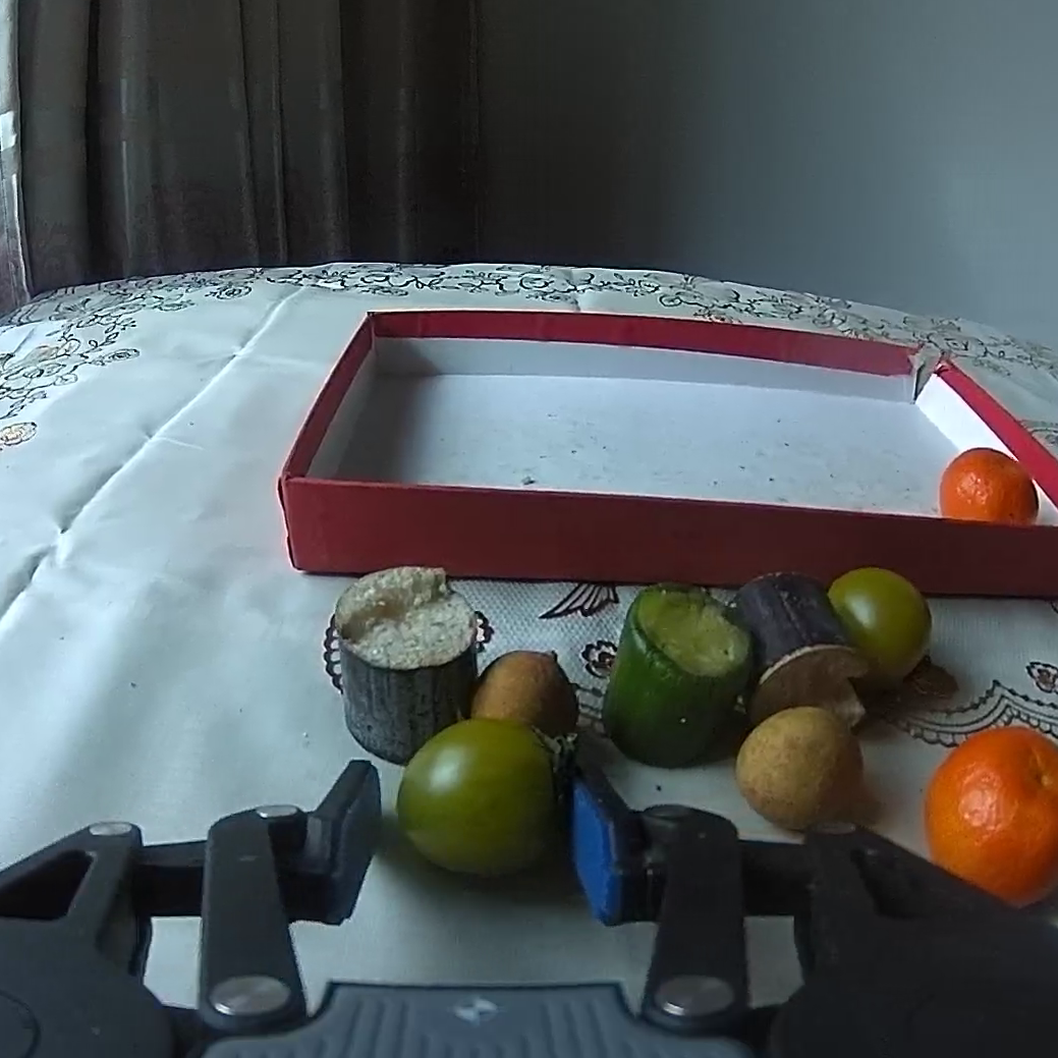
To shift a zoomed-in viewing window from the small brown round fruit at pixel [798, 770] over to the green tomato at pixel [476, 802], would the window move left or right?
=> left
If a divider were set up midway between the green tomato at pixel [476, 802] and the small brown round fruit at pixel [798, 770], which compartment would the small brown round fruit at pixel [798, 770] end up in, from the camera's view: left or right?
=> right
